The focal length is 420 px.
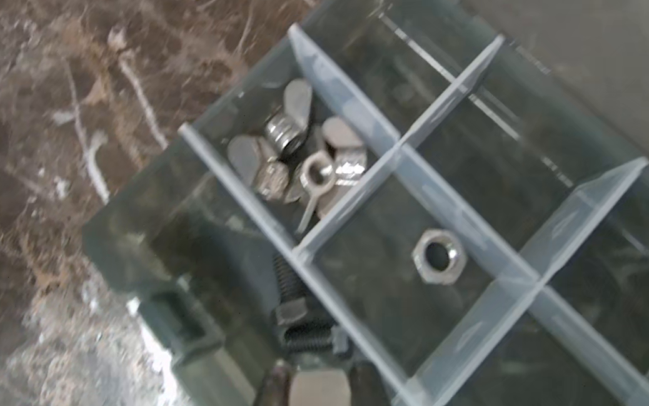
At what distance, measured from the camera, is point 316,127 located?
0.224m

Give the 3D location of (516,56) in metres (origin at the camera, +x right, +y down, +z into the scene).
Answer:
(0.088, -0.064, 0.188)

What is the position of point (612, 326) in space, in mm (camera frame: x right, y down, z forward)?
(138, 54, 212)

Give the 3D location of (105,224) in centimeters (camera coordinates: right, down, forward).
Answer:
(-10.0, 0.8, 19.5)

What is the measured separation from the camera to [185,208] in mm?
238

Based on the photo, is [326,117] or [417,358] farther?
[326,117]

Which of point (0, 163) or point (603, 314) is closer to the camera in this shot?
point (603, 314)

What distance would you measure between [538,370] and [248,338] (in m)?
0.141

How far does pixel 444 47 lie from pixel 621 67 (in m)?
0.101

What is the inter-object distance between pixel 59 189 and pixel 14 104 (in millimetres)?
65

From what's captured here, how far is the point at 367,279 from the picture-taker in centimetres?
22.4

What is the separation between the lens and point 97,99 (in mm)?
253

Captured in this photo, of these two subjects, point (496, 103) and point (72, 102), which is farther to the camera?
point (72, 102)

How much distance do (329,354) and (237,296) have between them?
54mm

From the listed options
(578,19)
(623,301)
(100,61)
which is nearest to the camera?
(623,301)

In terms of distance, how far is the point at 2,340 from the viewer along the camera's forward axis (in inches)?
9.32

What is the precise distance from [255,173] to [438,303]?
0.111 metres

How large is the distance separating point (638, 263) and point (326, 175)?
0.522 feet

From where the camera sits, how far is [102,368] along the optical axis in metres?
0.230

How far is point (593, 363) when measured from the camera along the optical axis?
0.198m

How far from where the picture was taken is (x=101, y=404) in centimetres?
22.8

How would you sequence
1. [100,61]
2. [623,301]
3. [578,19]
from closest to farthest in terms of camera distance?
[623,301] < [578,19] < [100,61]

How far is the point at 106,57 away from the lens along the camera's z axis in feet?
0.843
